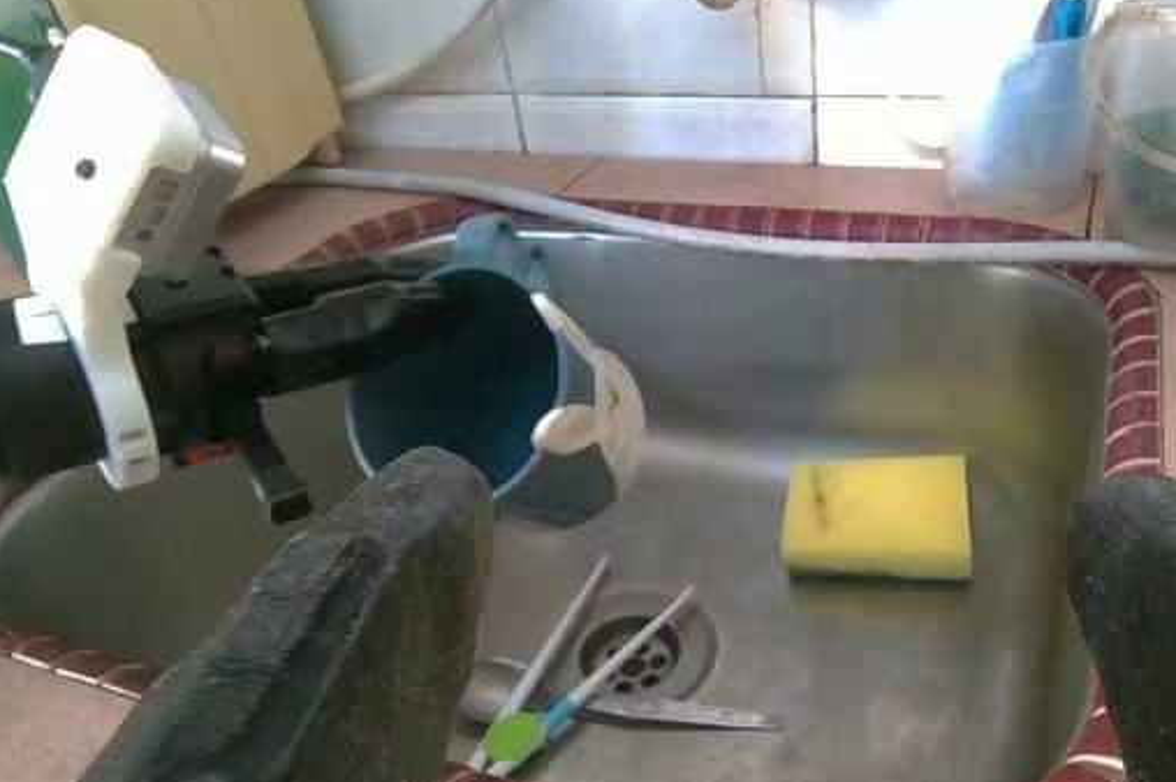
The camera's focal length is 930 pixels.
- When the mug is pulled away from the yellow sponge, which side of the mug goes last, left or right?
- right
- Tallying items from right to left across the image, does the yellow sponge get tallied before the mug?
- yes
